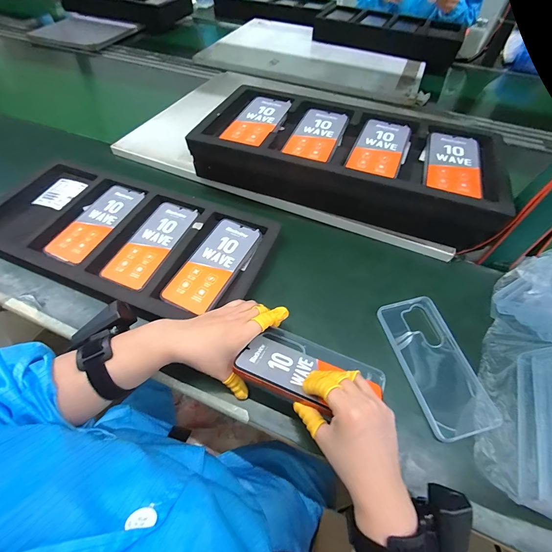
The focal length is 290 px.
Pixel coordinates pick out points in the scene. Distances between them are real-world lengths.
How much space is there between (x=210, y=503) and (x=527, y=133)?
976mm

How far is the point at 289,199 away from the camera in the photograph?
1.695 feet

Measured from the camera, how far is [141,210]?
504mm

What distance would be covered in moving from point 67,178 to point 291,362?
562mm

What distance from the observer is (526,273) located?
0.422 m

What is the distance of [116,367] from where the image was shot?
0.302 meters

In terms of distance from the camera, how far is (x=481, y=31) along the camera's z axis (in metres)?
0.969

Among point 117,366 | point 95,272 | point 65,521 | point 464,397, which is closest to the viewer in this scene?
point 65,521

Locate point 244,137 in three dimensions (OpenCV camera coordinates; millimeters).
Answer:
(-52, -233, 490)

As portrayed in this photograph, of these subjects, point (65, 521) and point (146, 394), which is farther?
point (146, 394)

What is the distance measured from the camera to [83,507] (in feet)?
0.632

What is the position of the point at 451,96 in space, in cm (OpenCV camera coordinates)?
(67.2, -68.7, 111.7)

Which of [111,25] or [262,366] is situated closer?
[262,366]

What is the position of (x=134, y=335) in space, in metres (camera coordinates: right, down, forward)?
(-0.155, 0.066, 0.319)

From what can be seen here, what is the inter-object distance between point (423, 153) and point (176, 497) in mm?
560

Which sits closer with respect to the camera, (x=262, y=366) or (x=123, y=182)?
(x=262, y=366)

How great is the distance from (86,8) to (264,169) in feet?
4.333

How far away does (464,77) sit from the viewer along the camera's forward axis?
3.513ft

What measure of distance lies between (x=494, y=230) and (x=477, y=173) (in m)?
0.093

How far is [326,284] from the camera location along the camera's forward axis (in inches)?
17.83

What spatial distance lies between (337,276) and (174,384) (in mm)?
279

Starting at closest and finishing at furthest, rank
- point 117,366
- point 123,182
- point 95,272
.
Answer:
point 117,366 < point 95,272 < point 123,182

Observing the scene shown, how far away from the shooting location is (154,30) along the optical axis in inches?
44.43
